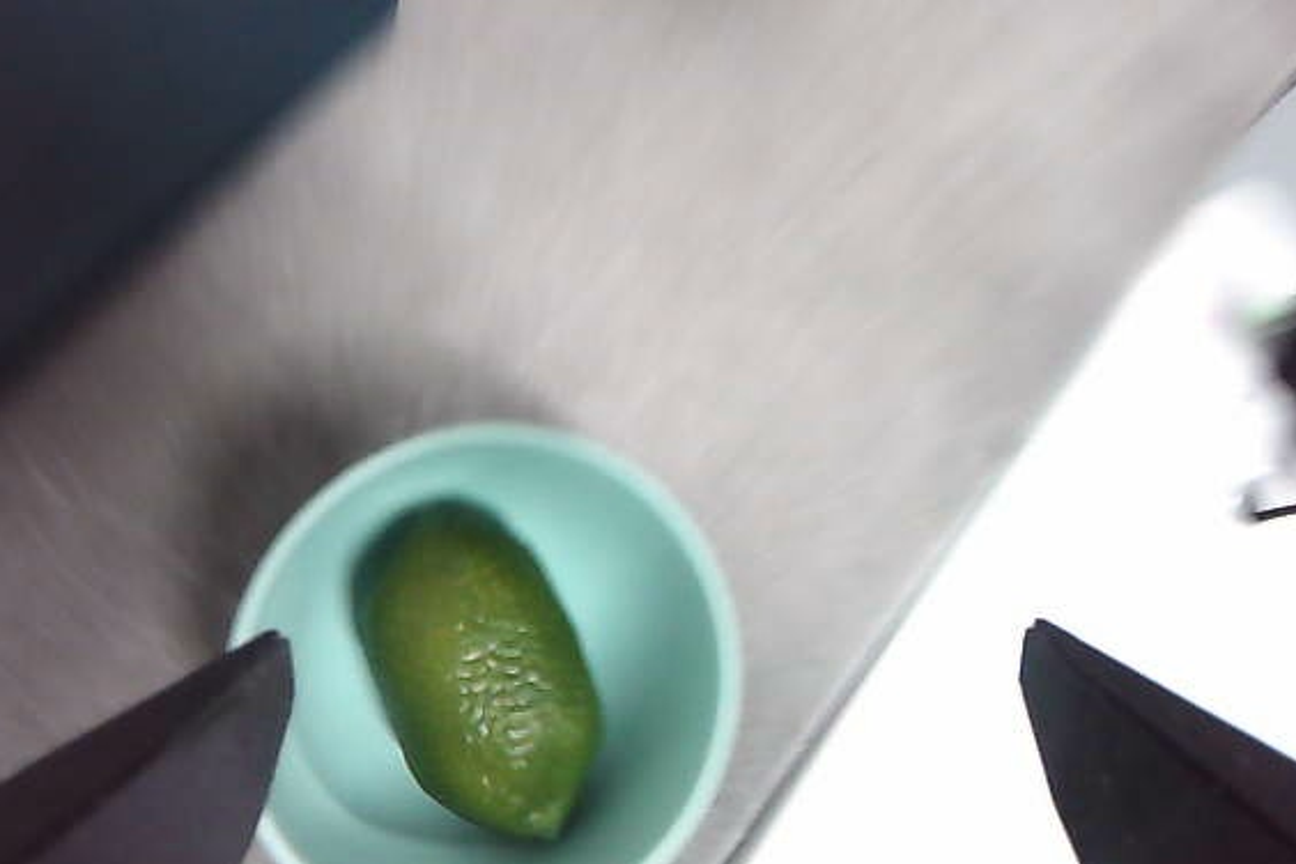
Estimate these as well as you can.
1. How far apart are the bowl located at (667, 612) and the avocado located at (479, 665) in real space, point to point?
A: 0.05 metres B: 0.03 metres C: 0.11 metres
A
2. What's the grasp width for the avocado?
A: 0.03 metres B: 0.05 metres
B
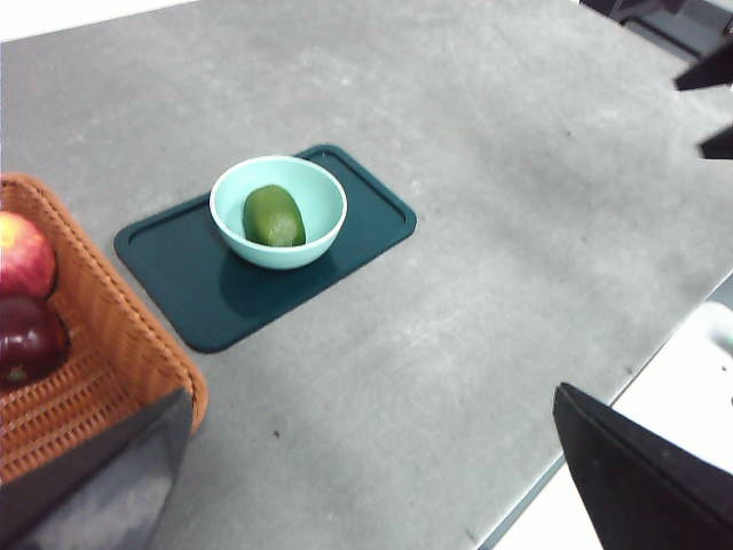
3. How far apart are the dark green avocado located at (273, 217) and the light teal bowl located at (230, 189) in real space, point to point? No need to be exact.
0.06 metres
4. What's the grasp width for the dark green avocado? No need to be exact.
0.05 metres
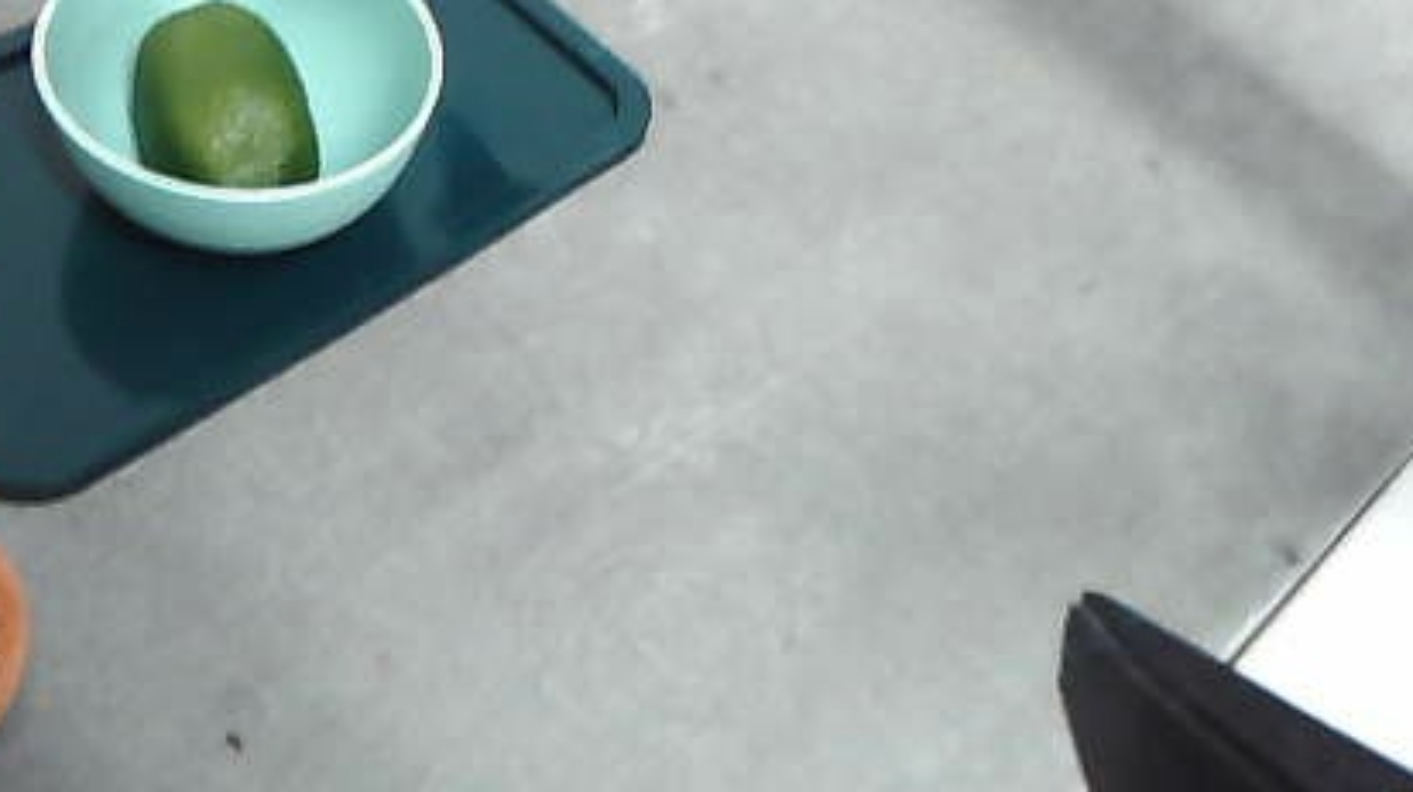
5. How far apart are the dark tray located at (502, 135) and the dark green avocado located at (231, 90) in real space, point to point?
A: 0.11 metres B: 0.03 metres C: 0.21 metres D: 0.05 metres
A
